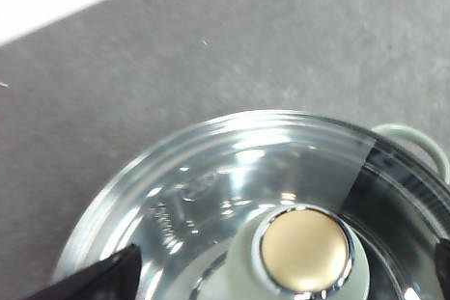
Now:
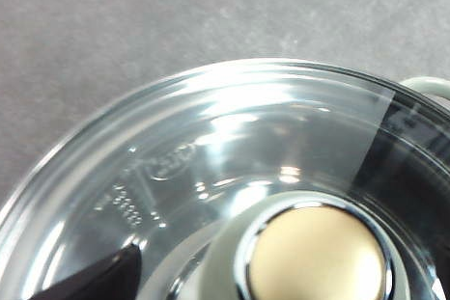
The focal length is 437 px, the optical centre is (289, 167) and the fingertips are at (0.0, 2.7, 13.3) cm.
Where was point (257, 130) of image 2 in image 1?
[264, 163]
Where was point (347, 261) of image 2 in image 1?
[324, 244]
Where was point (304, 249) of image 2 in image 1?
[296, 235]
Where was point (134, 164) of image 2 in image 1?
[173, 186]
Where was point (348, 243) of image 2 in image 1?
[324, 233]
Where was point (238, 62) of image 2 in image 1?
[251, 112]
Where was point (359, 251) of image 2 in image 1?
[332, 238]
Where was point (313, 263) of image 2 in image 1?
[302, 244]
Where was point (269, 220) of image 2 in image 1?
[275, 216]
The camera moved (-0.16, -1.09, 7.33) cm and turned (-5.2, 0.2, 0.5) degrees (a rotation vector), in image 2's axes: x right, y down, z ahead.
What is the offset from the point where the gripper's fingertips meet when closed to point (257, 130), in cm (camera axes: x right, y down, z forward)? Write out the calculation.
Same point in image 1: (264, 163)
Lens distortion: small
With the camera's turn undone = (264, 163) rotated by (5.2, -0.2, -0.5) degrees = (262, 123)
Disparity in y = 123 - 130 = -7 px, too small to triangulate
Depth ≈ 23.0 cm
Right of the camera = (x - centre x) · depth / focal length = (257 - 289) · 23.0 / 437 = -1.7 cm
Down from the camera = (y - centre y) · depth / focal length = (130 - 167) · 23.0 / 437 = -1.9 cm
Offset = (right, down, depth) - fingertips = (-1.7, -1.9, 23.0) - (0.0, 2.7, 13.3) = (-1.7, -4.6, 9.7) cm
Between the fingers? no
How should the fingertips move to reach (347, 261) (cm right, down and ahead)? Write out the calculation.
Same point in image 1: (324, 244)
Lens distortion: small
With the camera's turn undone = (324, 244) rotated by (5.2, -0.2, -0.5) degrees = (323, 203)
Disparity in y = 203 - 261 = -58 px
Pixels from centre = 203 - 167 = 36 px
Depth = (focal length · move down - pixels from centre · move ahead) / disparity = (437 · (-1.09) - 36 · 7.33) / (-58) = (-476.33 - 263.88) / (-58) = -740.21 / (-58) = 12.8 cm
Right of the camera = (x - centre x) · depth / focal length = (347 - 289) · 12.8 / 437 = 1.7 cm
Down from the camera = (y - centre y) · depth / focal length = (261 - 167) · 12.8 / 437 = 2.8 cm
Offset = (right, down, depth) - fingertips = (1.7, 2.8, 12.8) - (0.0, 2.7, 13.3) = (1.7, 0.1, -0.5) cm
Between the fingers? yes
